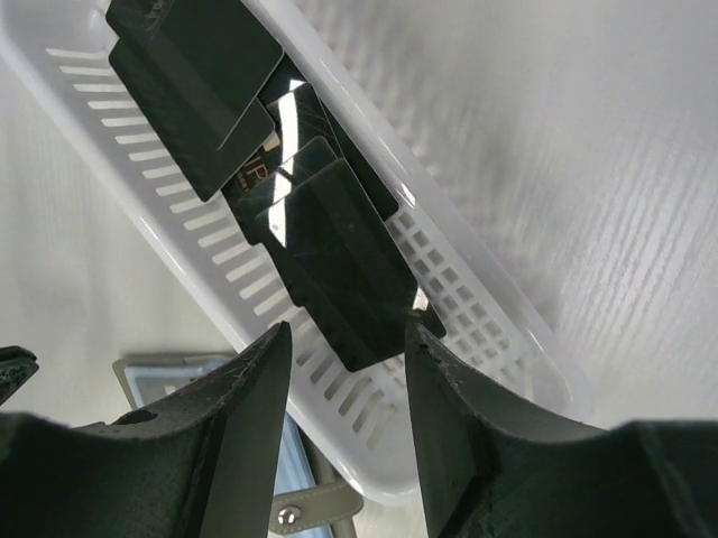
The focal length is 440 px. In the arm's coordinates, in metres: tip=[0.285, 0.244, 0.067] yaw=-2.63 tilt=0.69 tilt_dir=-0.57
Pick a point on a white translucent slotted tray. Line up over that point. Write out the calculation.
White translucent slotted tray: at (58, 42)
Going straight down, the gripper lands at: (385, 294)
Error right in the image ≈ -0.151 m
Error up in the image ≈ 0.104 m
Image right, in the arm's axes = (cos(yaw), sin(yaw)) = (cos(-2.63), sin(-2.63)) = (-0.872, -0.490)
Image up, in the arm's axes = (-sin(yaw), cos(yaw)) = (0.490, -0.872)
Move = error right × image right + error up × image up = -0.151 × (-0.872, -0.490) + 0.104 × (0.490, -0.872) = (0.183, -0.017) m
New position = tip + move = (0.285, 0.244) + (0.183, -0.017) = (0.468, 0.227) m
Length of the move = √(0.183² + (-0.017)²) = 0.184 m
Lined up before moving (within 0.02 m)? 0.184 ≥ 0.02, so no
